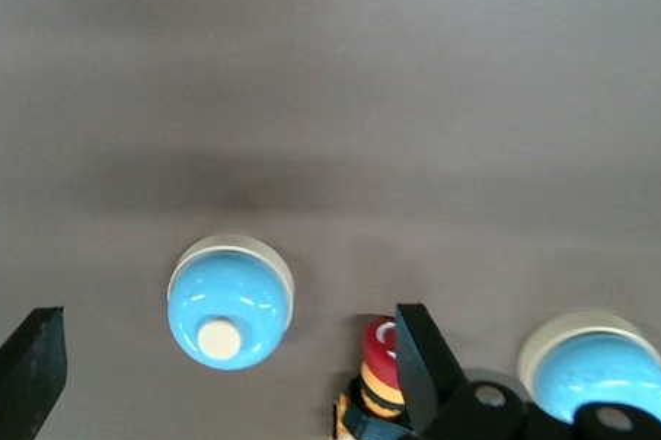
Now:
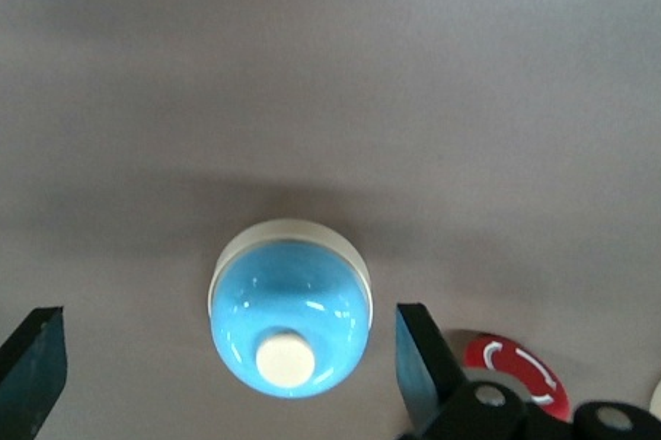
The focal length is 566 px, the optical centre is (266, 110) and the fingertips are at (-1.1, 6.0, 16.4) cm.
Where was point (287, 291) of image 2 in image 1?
[224, 289]
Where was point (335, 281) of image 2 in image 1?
[261, 282]
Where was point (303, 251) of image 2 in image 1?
[239, 259]
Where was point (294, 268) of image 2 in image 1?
[231, 273]
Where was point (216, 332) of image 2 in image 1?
[170, 315]
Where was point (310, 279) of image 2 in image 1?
[242, 280]
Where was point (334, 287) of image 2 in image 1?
[260, 286]
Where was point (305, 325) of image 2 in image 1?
[235, 314]
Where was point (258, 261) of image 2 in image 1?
[204, 267]
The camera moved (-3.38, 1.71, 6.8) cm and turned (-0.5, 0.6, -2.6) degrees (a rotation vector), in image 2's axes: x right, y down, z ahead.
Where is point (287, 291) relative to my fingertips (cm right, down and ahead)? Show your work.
Same point in image 1: (224, 289)
Lens distortion: small
With the camera's turn undone = (224, 289) rotated by (0.5, -0.6, 2.6) degrees = (210, 282)
Shift in x = 210 - 287 = -77 px
Pixels from centre = 210 - 266 = -56 px
Depth = (focal length * move right - pixels from centre * move ahead) / shift = (566 * (-3.38) - (-56) * 6.8) / (-77) = (-1913.08 - (-380.8)) / (-77) = -1532.28 / (-77) = 19.9 cm
Right of the camera = (x - centre x) * depth / focal length = (287 - 266) * 19.9 / 566 = 0.7 cm
Down from the camera = (y - centre y) * depth / focal length = (291 - 110) * 19.9 / 566 = 6.4 cm
Offset = (right, down, depth) - fingertips = (0.7, 6.4, 19.9) - (-1.1, 6.0, 16.4) = (1.8, 0.4, 3.5) cm
If I closed now, would that point be between the fingertips? no
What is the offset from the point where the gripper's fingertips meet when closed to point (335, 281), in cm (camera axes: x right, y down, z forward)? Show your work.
Same point in image 1: (261, 282)
Lens distortion: small
With the camera's turn undone = (261, 282) rotated by (0.5, -0.6, 2.6) degrees = (247, 276)
Shift in x = 247 - 335 = -88 px
Pixels from centre = 247 - 266 = -19 px
Depth = (focal length * move right - pixels from centre * move ahead) / shift = (566 * (-3.38) - (-19) * 6.8) / (-88) = (-1913.08 - (-129.2)) / (-88) = -1783.88 / (-88) = 20.3 cm
Right of the camera = (x - centre x) * depth / focal length = (335 - 266) * 20.3 / 566 = 2.5 cm
Down from the camera = (y - centre y) * depth / focal length = (281 - 110) * 20.3 / 566 = 6.1 cm
Offset = (right, down, depth) - fingertips = (2.5, 6.1, 20.3) - (-1.1, 6.0, 16.4) = (3.6, 0.1, 3.9) cm
If I closed now, would that point be between the fingertips? no
